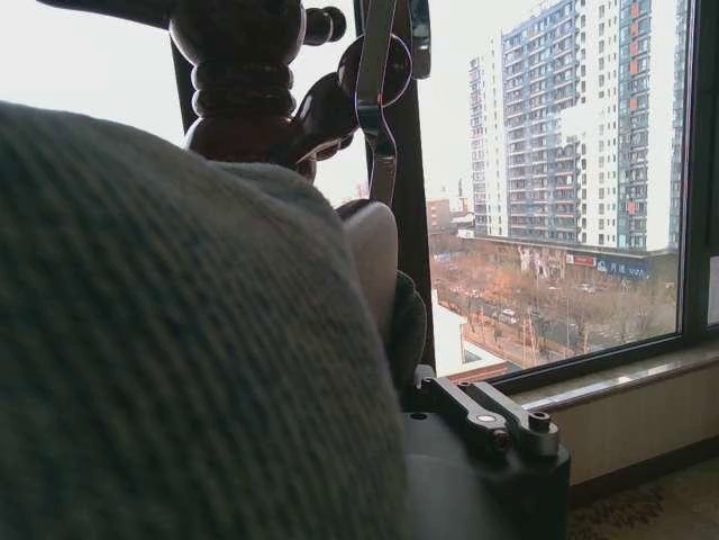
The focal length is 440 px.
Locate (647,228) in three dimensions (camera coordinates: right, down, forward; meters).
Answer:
(1.066, -0.158, 1.591)

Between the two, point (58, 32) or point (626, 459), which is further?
point (626, 459)

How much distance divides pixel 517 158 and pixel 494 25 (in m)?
0.394

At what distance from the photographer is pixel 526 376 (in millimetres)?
1463

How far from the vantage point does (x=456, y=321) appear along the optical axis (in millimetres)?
1423

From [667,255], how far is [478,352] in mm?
854

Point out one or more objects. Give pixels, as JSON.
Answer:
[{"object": "coat stand", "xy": [243, 79]}]

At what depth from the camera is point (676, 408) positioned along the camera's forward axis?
149.7 centimetres

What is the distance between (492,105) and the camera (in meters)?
1.328

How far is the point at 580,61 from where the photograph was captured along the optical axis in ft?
4.569

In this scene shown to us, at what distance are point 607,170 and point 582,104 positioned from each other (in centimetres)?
24.6

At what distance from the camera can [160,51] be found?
1.081 m

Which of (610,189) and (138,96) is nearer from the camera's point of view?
(138,96)

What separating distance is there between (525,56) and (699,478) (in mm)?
1532

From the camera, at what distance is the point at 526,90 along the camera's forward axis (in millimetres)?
1353

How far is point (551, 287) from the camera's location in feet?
4.946

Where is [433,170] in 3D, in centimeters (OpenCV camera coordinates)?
(22.9, -30.3, 130.8)

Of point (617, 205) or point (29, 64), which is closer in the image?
point (29, 64)
